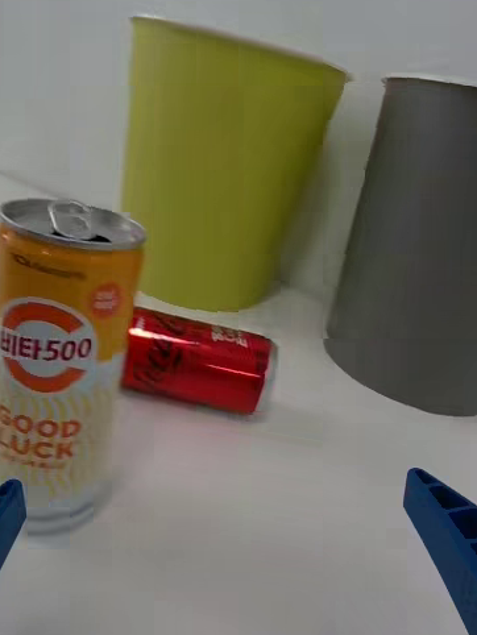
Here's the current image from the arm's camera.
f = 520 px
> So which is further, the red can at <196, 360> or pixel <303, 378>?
Pixel <303, 378>, I'd say.
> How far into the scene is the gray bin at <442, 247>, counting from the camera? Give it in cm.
Approximately 36.9 centimetres.
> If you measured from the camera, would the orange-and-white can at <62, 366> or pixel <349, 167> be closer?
The orange-and-white can at <62, 366> is the nearer one.
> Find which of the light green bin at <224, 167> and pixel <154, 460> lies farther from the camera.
The light green bin at <224, 167>, I'd say.
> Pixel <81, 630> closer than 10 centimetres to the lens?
no
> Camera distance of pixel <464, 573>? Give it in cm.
The camera is 11.5 centimetres from pixel <464, 573>.
